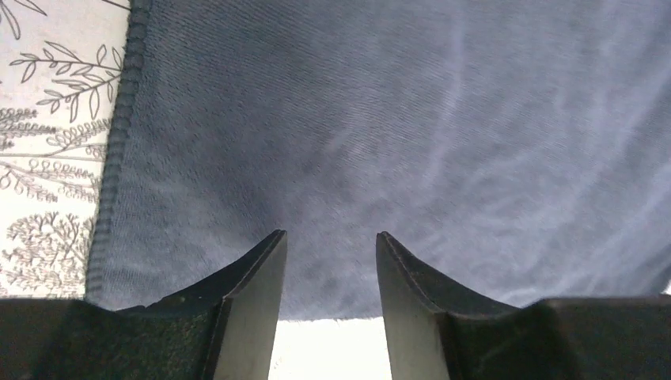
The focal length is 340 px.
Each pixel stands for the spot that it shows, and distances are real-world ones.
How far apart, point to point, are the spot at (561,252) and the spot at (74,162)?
35.1 centimetres.

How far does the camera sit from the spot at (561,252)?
30.1 centimetres.

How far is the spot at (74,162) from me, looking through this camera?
12.1 centimetres.

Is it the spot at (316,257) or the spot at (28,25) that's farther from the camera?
The spot at (316,257).

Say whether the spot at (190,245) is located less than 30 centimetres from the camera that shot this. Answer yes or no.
Yes.

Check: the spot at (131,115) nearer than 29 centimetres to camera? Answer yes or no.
Yes.

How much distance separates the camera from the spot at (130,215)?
13.8 centimetres.

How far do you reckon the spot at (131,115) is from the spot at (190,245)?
6.3 centimetres.

